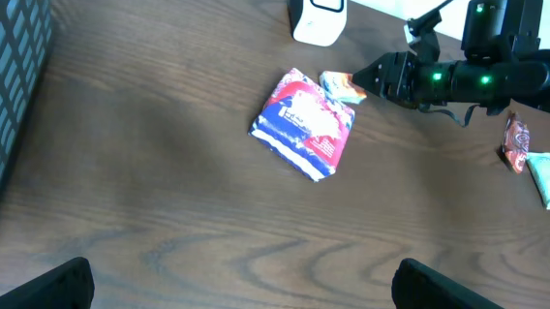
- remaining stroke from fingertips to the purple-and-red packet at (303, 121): 0.36 m
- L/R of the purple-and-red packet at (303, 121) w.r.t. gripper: right
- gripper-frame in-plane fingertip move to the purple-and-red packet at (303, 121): right by 0.09 m and down by 0.07 m
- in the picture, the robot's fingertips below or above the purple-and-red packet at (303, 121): below
